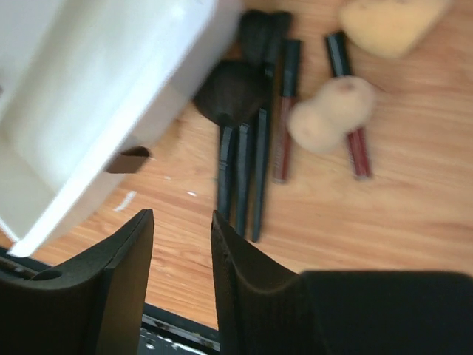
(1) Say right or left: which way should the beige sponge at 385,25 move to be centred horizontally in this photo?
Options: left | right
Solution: left
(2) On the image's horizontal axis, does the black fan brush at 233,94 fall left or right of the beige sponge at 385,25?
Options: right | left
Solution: left
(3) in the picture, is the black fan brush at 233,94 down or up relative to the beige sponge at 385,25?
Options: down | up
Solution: down
